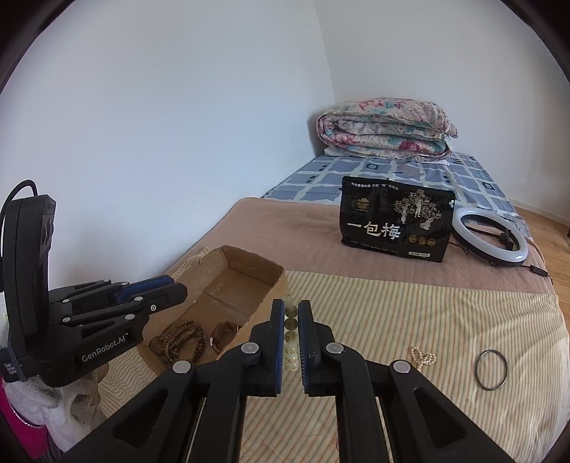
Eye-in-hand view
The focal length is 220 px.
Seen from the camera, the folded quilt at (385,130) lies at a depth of 0.911 meters.
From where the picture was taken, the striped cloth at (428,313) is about 0.295 meters away.
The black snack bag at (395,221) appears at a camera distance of 0.398 meters.
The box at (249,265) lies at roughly 0.421 meters from the camera.
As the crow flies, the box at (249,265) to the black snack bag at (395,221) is 0.303 meters.
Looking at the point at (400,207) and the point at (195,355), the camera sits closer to the point at (195,355).
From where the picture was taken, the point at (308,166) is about 1.048 meters away.
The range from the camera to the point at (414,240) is 0.381 meters.
